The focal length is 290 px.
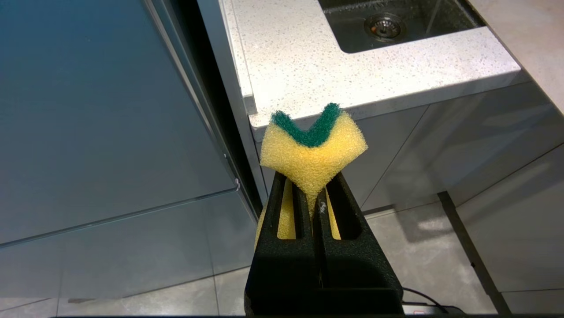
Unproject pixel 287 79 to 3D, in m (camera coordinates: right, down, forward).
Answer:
(0.005, -0.132, 0.442)

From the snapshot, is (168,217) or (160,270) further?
(160,270)

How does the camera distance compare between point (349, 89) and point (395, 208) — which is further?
point (395, 208)

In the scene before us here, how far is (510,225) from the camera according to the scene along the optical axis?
2.897ft

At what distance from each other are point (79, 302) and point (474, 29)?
1.418 metres

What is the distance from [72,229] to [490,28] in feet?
2.512

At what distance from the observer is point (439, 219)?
1.082 m

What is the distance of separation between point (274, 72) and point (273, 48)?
0.167 ft

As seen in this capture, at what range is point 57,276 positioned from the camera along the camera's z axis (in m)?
0.653

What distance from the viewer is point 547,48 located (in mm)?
451

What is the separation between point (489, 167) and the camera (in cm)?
86.8

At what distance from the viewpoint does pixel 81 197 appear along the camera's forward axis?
1.273 feet

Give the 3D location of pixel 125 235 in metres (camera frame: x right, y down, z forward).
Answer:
(-0.298, 0.130, 0.536)

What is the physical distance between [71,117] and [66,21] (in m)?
0.102

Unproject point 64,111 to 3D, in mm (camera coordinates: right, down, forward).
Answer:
(-199, -48, 258)

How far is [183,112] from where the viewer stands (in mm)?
299

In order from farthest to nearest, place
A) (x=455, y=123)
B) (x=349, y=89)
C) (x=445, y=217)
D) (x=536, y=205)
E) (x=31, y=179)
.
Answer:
(x=445, y=217)
(x=536, y=205)
(x=455, y=123)
(x=349, y=89)
(x=31, y=179)

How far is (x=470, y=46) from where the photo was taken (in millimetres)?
462

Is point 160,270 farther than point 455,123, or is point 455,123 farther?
point 160,270

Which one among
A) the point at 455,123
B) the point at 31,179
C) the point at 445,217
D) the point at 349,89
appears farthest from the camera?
the point at 445,217

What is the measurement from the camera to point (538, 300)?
847 millimetres

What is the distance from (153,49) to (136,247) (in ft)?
1.683

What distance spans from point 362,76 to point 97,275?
30.51 inches
